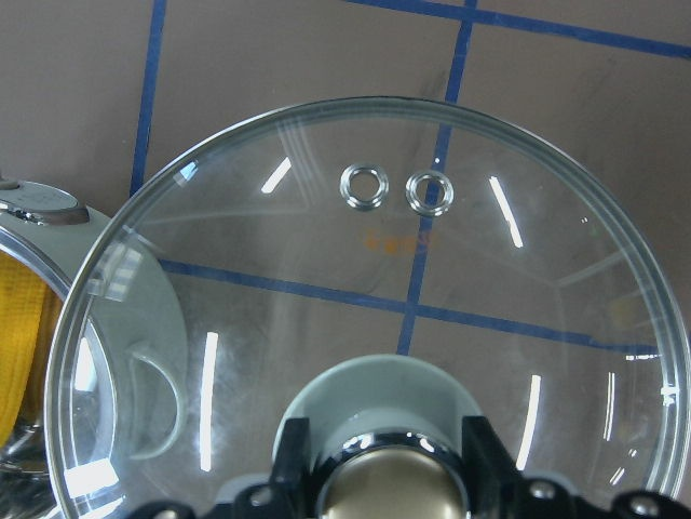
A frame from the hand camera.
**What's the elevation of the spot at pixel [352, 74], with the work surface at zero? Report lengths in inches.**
0.0 inches

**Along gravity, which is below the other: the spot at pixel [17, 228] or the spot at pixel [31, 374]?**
the spot at pixel [31, 374]

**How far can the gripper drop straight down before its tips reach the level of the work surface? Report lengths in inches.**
10.3 inches

